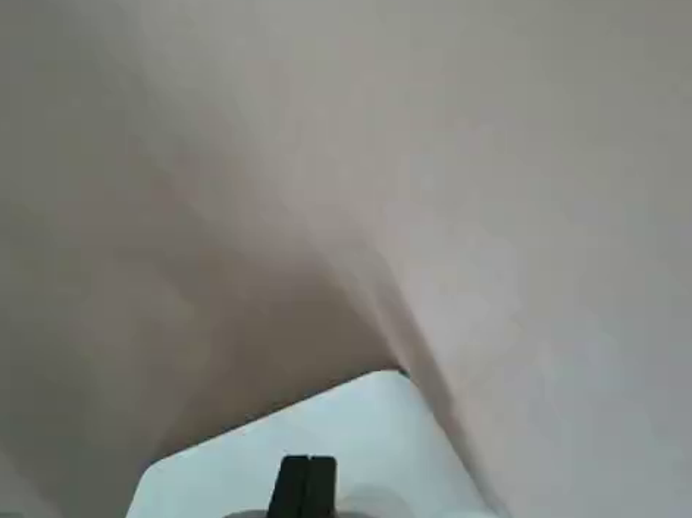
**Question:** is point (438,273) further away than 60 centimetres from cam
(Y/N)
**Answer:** N

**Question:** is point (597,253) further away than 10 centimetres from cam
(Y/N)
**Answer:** Y

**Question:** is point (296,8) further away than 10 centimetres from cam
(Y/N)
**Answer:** Y

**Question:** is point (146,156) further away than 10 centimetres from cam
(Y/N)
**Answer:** Y

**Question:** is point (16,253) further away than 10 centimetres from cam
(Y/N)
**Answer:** Y

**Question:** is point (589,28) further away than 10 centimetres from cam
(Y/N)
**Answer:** Y

